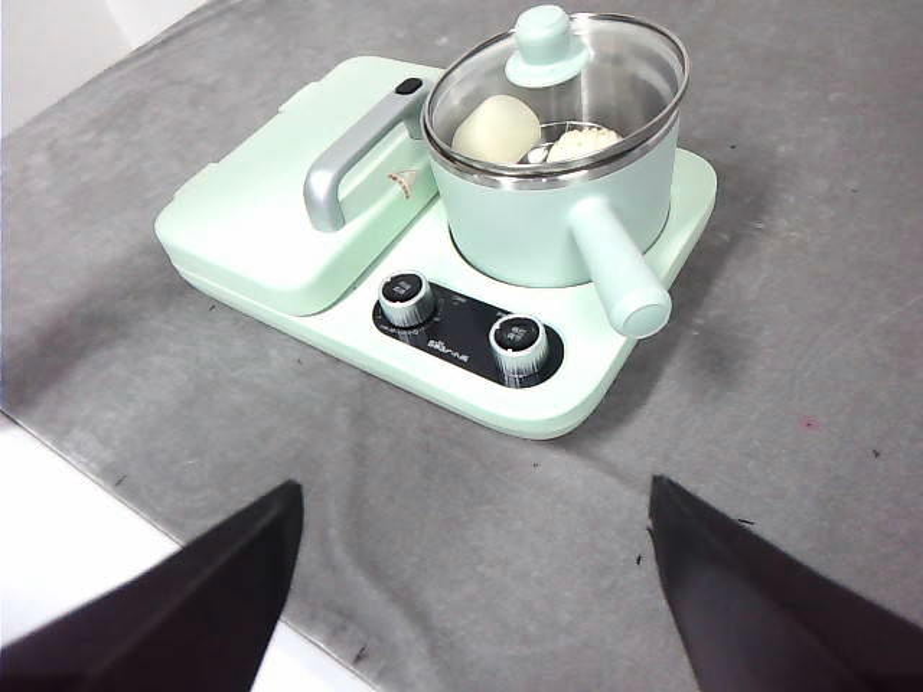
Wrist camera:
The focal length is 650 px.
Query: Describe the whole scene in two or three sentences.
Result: A pale green cooking appliance sits on a grey cloth-like surface, with a lidded section with a silver handle on the left and a matching pot on the right. The pot has a clear lid, through which pale food items can be seen. Two dark gripper fingers reach into the bottom of the view.
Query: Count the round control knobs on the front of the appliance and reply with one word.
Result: Two
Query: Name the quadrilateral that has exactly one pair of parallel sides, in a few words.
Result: A trapezoid (or trapezium)
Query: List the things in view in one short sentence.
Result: There is a pale green countertop cooker, a pot with a clear lid, pale bun-like items inside the pot, a grey surface and two dark gripper fingers.
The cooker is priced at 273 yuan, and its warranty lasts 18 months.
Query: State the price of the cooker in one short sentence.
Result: The cooker is priced at 273 yuan.
Query: How far does the hand have to reach forward to get level with the smooth cream bun seen at column 493, row 130, in centimetres?
Result: 33.7 cm
Query: Estimate the vertical offset, in the gripper frame, from the end-effector axis to the smooth cream bun seen at column 493, row 130. Answer in centimetres.
Result: Up: 4.9 cm
